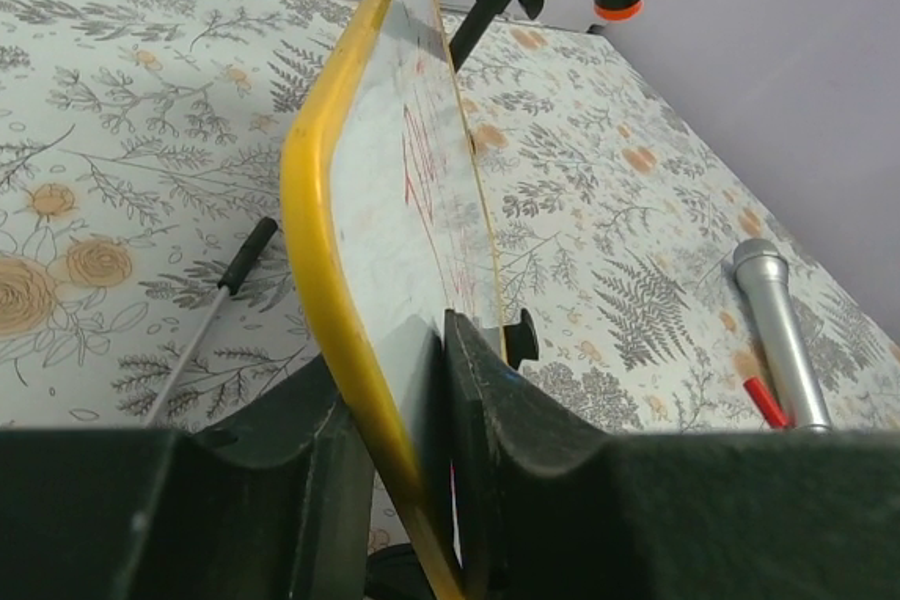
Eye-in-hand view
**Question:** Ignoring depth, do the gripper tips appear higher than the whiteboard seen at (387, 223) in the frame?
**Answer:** No.

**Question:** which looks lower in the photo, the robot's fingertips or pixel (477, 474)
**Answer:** Pixel (477, 474).

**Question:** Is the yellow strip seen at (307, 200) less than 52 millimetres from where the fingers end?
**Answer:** No.

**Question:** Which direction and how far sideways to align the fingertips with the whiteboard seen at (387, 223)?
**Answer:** 4 millimetres to the left.

